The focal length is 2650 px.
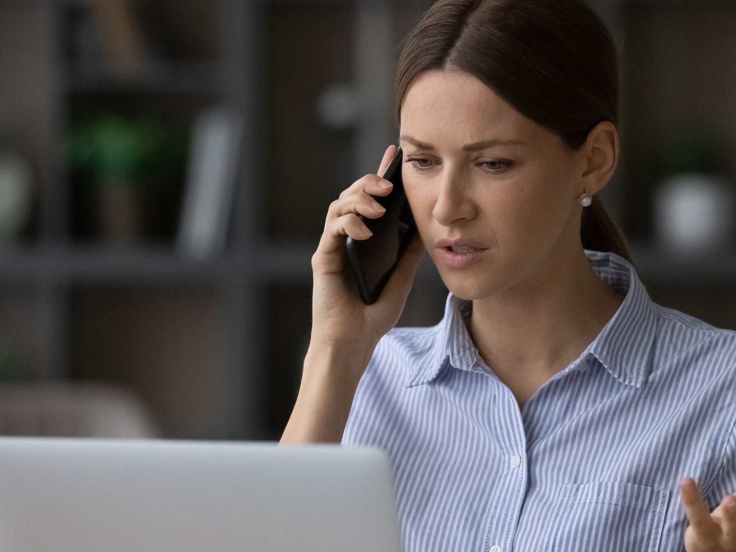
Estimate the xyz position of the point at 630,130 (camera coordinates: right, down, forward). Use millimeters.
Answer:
(726, -402, 7336)

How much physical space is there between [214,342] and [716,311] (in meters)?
1.42

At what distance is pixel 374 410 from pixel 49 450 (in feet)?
3.92

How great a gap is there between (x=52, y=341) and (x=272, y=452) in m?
5.18

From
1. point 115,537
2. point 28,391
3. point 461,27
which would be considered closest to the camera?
point 115,537

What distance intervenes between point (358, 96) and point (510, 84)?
452cm

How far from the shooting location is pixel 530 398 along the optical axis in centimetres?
300

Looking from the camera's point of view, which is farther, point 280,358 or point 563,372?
point 280,358

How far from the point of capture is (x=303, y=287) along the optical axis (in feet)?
24.1

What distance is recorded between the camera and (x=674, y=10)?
734 cm

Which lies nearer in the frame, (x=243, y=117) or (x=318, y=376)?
(x=318, y=376)

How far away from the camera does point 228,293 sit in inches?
274

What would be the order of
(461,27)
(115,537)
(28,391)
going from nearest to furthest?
(115,537) → (461,27) → (28,391)

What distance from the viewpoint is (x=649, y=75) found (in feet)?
24.1

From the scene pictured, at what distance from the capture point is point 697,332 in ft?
10.0

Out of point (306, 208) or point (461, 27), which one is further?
point (306, 208)

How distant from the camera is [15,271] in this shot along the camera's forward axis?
273 inches

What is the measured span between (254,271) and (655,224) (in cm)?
114

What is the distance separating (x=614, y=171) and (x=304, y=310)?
4.50m

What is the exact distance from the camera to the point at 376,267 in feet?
10.4

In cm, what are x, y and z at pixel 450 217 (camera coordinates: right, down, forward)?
(9, -6, 277)

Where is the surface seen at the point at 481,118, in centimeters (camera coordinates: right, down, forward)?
(12, -16, 277)

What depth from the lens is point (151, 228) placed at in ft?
23.6
